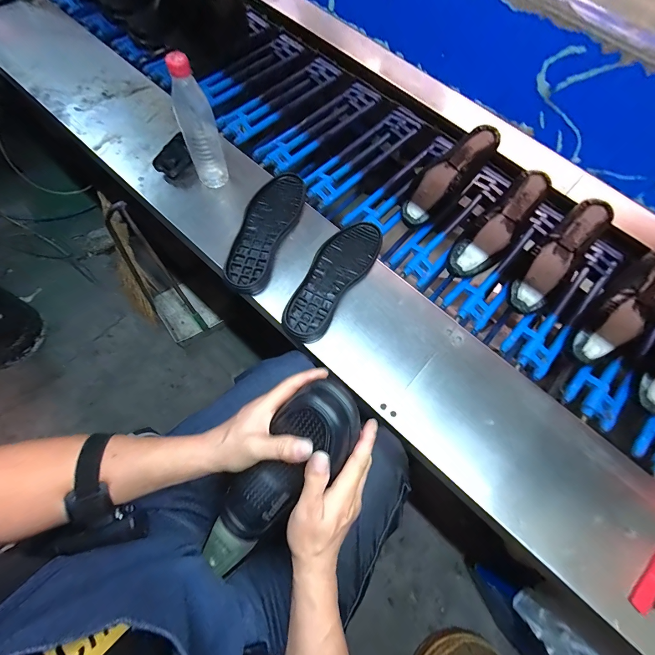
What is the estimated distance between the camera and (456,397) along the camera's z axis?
0.554 metres

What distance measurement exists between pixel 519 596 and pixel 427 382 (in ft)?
2.119

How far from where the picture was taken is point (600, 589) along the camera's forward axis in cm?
46.1

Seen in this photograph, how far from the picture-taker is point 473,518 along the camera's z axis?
3.571 feet

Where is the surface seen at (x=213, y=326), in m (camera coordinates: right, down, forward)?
(-0.466, -0.005, 1.294)

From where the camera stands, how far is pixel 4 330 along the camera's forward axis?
1125 mm

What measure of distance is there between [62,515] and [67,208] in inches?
65.32

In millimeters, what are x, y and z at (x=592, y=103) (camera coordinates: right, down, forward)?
(208, -176, 247)

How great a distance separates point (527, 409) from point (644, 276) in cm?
35.7

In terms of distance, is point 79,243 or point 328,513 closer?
point 328,513

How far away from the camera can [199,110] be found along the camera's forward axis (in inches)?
21.02

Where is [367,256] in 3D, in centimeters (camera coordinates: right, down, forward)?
(8.0, -14.2, 62.9)

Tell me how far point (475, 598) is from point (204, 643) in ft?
3.912

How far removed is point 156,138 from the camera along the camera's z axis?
27.95 inches

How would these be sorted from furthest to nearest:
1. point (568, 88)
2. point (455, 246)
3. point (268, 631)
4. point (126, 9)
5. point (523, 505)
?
point (126, 9) → point (455, 246) → point (523, 505) → point (268, 631) → point (568, 88)

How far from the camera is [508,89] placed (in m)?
0.275

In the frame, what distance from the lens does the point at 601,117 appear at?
24.9cm

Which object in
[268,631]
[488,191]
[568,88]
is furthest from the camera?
[488,191]

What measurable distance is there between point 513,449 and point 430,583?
87.0 cm

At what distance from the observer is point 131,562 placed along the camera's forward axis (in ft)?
0.868

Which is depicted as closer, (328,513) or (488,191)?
(328,513)

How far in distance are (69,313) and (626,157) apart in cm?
168.5

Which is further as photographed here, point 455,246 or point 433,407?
point 455,246
